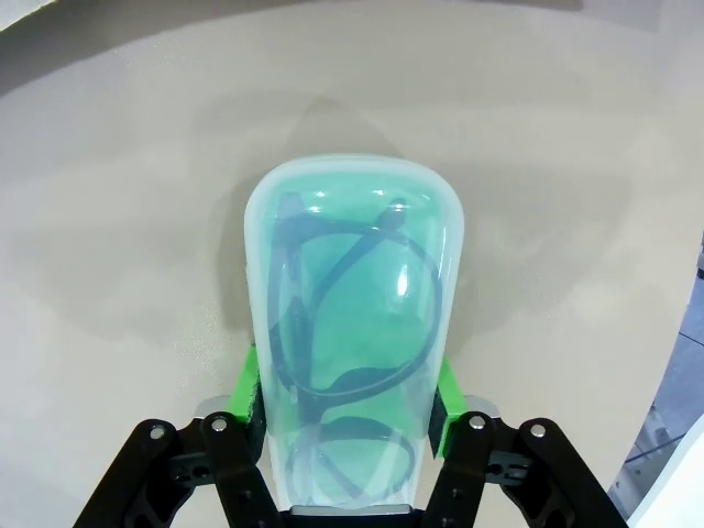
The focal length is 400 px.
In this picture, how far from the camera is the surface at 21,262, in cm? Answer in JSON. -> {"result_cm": 12.5}
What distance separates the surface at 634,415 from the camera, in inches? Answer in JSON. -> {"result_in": 7.5}
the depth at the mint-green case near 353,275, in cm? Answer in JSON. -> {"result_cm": 10.6}
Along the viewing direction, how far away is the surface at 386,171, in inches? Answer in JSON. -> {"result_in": 4.0}
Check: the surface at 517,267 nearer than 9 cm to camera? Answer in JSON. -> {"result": false}
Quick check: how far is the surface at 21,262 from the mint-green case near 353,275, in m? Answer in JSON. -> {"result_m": 0.141}
